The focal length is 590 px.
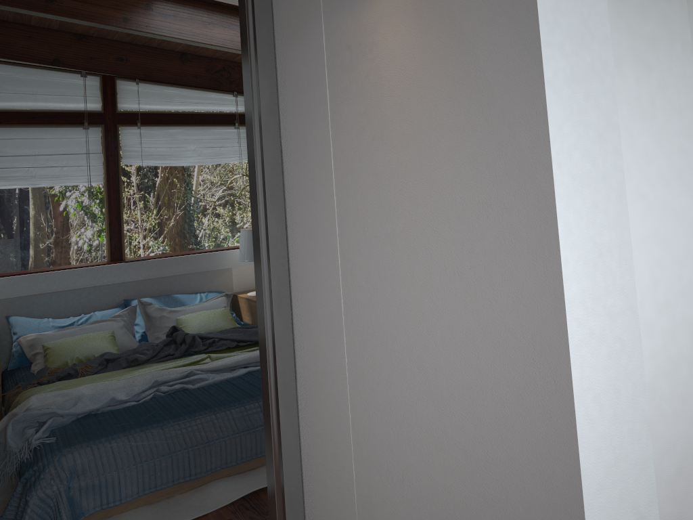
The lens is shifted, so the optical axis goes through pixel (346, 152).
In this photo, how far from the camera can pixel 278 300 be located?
1.38 m

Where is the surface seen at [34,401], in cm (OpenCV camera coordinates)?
(-164, 131, 311)

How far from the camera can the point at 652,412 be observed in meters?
1.74

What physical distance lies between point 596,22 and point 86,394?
3.34m

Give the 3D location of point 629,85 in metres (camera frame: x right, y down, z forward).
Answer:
(0.88, -0.21, 1.83)

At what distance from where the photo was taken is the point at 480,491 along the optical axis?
2.92 feet

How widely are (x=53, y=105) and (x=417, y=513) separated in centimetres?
478

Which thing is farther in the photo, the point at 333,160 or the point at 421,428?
the point at 333,160

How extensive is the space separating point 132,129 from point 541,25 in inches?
196

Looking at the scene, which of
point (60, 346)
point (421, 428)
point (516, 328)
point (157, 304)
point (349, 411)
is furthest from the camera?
point (157, 304)

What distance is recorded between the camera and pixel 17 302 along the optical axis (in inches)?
179

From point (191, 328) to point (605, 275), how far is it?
13.5ft

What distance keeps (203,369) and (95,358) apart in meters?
0.84

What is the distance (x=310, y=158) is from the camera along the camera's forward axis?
51.4 inches

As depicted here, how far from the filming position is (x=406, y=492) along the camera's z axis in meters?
1.04

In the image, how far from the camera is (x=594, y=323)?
0.78 m

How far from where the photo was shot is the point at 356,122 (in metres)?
1.15

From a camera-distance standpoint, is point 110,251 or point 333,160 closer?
point 333,160

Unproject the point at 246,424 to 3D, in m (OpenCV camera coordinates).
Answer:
(-0.51, 1.39, 3.02)

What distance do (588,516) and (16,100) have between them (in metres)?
5.10

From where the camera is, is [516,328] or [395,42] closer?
[516,328]

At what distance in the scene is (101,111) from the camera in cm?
514

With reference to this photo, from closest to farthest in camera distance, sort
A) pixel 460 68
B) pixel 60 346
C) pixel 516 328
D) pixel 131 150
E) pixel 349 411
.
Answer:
pixel 516 328 → pixel 460 68 → pixel 349 411 → pixel 60 346 → pixel 131 150
